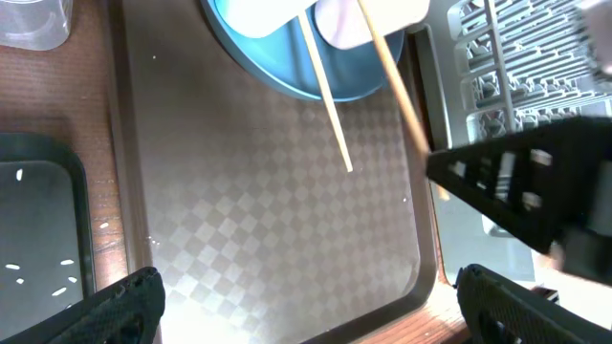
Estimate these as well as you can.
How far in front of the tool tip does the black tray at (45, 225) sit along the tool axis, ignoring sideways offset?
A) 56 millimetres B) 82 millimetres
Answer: B) 82 millimetres
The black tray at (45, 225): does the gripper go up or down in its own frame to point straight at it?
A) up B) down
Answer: B) down
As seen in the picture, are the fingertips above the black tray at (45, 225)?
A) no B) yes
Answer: A) no
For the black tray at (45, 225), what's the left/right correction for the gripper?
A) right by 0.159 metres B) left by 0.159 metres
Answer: B) left by 0.159 metres
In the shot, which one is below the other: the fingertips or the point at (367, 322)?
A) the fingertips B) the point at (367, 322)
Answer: B) the point at (367, 322)
